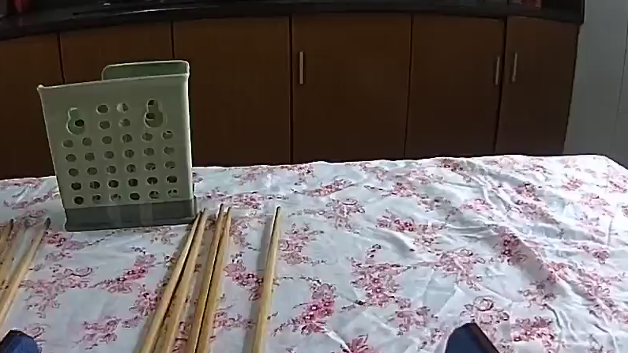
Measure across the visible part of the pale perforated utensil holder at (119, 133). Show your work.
Actual size ≈ 12.6 cm
Edge pixels: (51, 151), (190, 140)
Apparent size = √((190 − 51)² + (151 − 140)²) = 139 px
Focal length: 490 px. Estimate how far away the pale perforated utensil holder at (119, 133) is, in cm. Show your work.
Distance = focal length × actual size / apparent size = 490 × 12.6 / 139 = 44.4 cm
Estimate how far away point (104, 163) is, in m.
0.424
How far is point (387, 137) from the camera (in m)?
1.658
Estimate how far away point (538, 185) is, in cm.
51.3
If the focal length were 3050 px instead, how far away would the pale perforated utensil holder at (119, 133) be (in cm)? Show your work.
Distance = focal length × actual size / apparent size = 3050 × 12.6 / 139 = 276.5 cm
